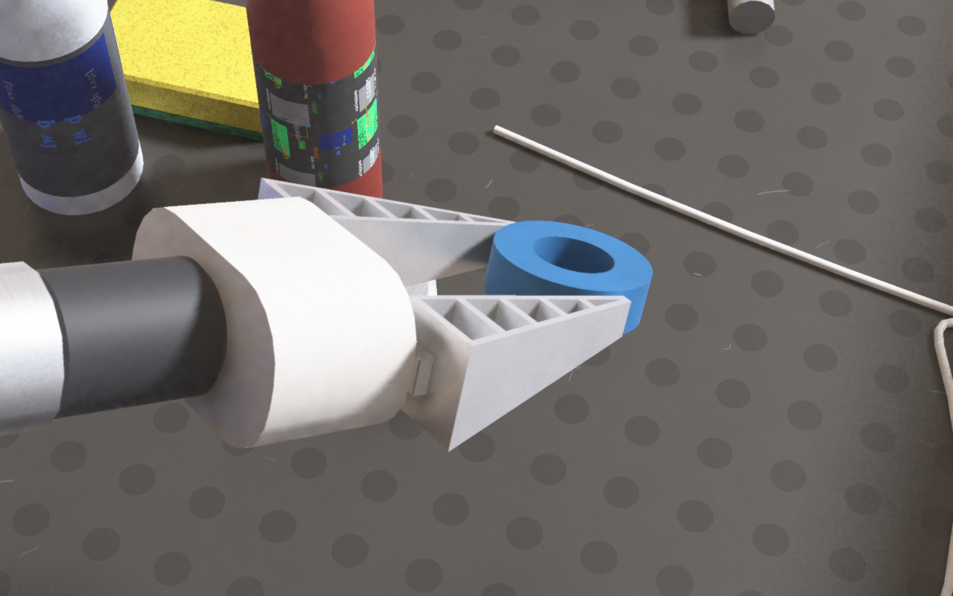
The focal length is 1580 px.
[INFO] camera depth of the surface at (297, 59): 73.0 cm
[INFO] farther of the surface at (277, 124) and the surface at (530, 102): the surface at (530, 102)
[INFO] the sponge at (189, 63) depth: 86.8 cm
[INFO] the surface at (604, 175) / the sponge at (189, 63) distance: 23.6 cm
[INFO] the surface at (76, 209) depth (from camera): 83.8 cm
